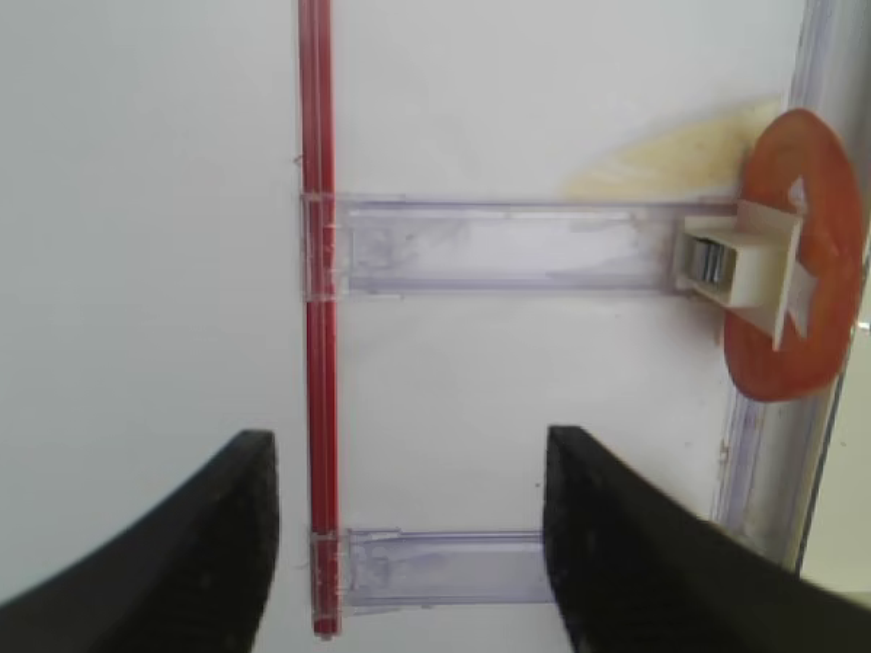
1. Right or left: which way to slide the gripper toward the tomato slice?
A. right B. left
A.
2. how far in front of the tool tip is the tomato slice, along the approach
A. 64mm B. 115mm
B.
